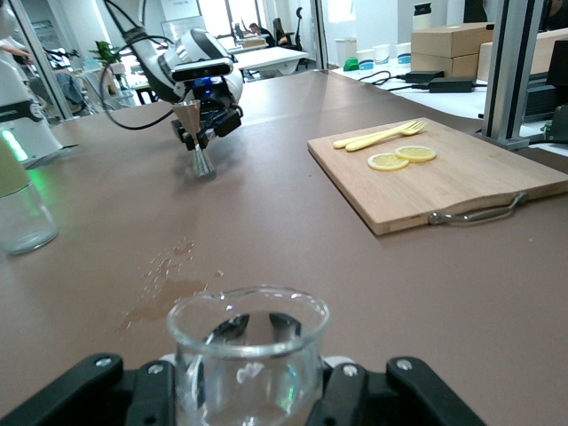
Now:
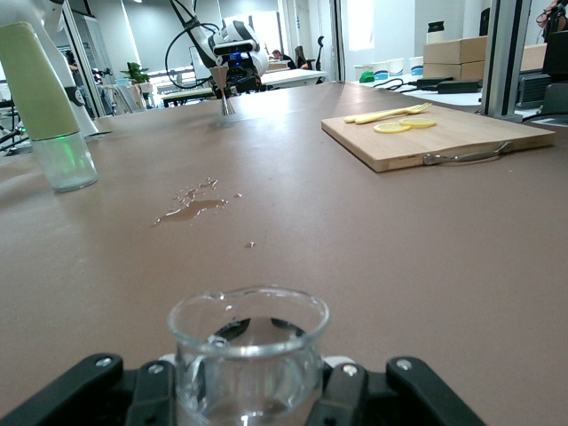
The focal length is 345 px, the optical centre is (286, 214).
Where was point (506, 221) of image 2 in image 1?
[540, 341]
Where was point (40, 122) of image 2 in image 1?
out of view
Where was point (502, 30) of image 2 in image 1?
[509, 47]
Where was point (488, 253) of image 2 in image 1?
[530, 411]
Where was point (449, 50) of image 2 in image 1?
[439, 41]
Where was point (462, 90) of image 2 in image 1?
[456, 89]
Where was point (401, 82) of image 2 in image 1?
[388, 75]
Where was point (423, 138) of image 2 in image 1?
[426, 183]
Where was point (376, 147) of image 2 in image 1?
[374, 198]
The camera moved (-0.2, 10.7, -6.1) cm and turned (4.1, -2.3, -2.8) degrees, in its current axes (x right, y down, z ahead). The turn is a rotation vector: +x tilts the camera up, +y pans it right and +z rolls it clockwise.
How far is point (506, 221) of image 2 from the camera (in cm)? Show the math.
Match in image 1: (540, 341)
Lens distortion: small
Without the rotation = (540, 341) rotated by (-4.1, 2.3, 2.8) degrees = (563, 388)
Parallax in y = 388 - 221 = 167 px
Pixels from centre = 388 - 214 = 174 px
Depth = (focal length * move down - pixels from centre * move ahead) / parallax = (345 * 10.7 - 174 * (-6.1)) / 167 = (3691.5 - (-1061.4)) / 167 = 4752.9 / 167 = 28.5 cm
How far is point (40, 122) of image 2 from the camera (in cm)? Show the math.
Match in image 1: out of view, so can't triangulate
Depth by eye ≈ 49.8 cm
